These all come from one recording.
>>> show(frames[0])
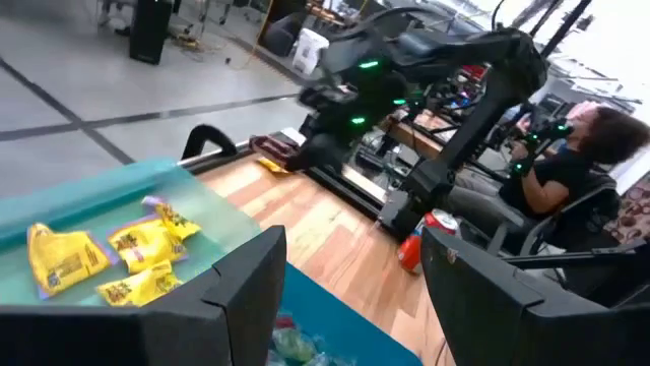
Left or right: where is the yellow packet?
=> Left
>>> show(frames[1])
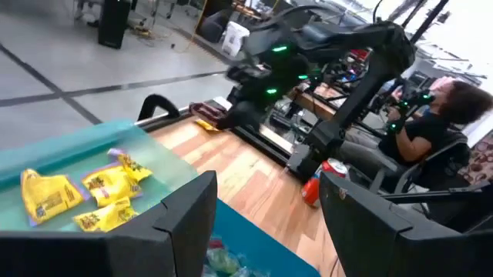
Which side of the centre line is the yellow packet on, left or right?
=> Left
